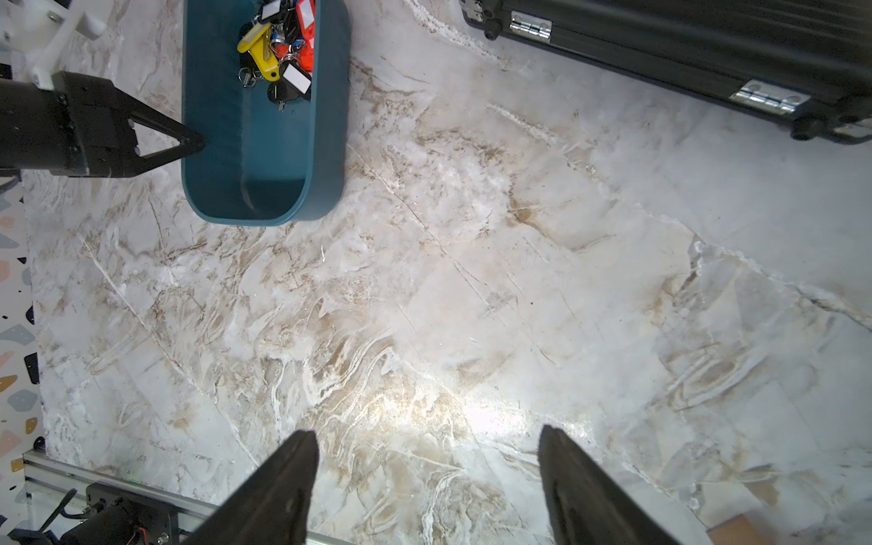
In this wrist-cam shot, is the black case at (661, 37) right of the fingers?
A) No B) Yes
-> B
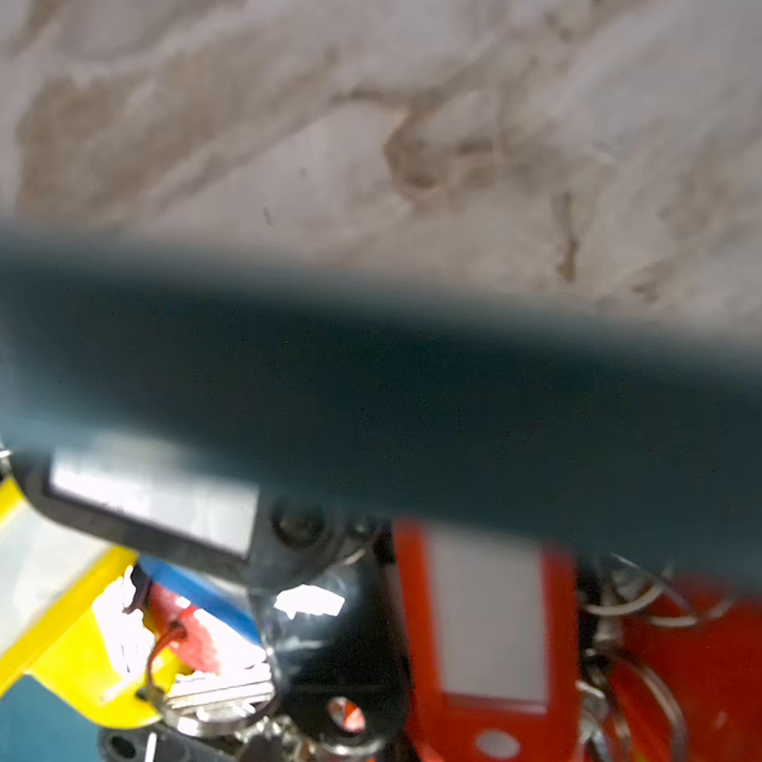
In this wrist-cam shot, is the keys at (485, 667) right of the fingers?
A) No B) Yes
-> B
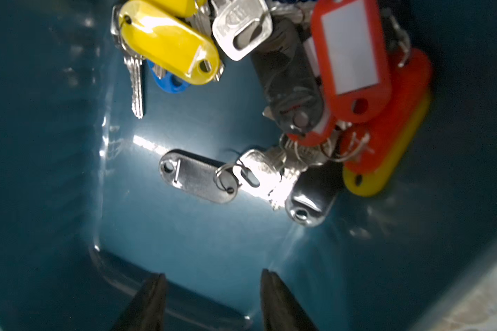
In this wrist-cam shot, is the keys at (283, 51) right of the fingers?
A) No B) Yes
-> B
